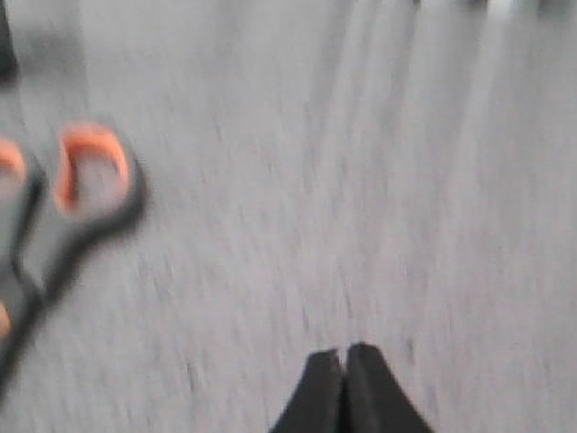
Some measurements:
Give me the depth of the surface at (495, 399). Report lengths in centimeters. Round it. About 20 cm from the camera.
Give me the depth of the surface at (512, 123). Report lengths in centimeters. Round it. About 38 cm from the camera.
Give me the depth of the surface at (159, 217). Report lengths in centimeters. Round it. About 27 cm from the camera.
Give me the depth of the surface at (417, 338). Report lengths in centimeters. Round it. About 22 cm from the camera.
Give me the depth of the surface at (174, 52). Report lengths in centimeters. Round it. About 43 cm from the camera.
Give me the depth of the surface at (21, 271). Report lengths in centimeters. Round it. About 23 cm from the camera.
